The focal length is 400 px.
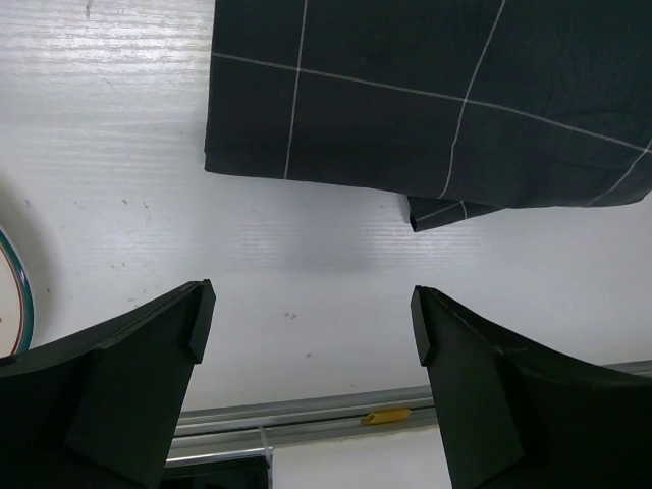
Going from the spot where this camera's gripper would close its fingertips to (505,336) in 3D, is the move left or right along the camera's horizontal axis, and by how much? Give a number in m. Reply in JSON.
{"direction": "right", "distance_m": 0.049}

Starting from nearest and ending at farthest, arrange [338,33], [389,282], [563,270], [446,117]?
[338,33], [446,117], [389,282], [563,270]

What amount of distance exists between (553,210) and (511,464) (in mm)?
261

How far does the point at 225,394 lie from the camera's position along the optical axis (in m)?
0.310

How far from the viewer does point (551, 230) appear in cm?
29.8

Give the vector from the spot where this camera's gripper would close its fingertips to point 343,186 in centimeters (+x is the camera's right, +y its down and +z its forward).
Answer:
(1.7, -5.6, 10.5)

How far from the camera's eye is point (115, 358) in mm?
89

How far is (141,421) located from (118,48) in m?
0.185

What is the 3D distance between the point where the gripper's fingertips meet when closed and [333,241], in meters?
0.122

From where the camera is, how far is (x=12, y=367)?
7.2 cm

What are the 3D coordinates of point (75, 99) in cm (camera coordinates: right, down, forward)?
(-13.0, -7.8, 20.6)

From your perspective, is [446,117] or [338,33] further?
[446,117]

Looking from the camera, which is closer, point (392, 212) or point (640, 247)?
point (392, 212)

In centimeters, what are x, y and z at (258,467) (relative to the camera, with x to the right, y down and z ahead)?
(-5.9, 19.0, 34.4)

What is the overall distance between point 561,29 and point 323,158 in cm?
13.9

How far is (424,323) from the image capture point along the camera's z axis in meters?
0.140

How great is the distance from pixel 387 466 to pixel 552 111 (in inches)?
12.79

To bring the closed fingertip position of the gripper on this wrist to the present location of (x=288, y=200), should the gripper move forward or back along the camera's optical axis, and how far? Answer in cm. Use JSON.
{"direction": "forward", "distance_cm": 10.2}

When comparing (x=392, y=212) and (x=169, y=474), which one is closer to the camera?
(x=392, y=212)

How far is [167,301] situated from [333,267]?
16.5 cm

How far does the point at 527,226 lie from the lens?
11.52 inches

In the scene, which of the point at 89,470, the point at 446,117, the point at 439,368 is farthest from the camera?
the point at 446,117

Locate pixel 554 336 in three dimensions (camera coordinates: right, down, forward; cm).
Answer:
(20.1, 7.8, 34.9)

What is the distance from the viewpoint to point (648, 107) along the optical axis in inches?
8.05

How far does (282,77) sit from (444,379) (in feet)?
0.572

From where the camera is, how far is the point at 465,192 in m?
0.247

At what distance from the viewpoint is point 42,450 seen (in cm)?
6.8
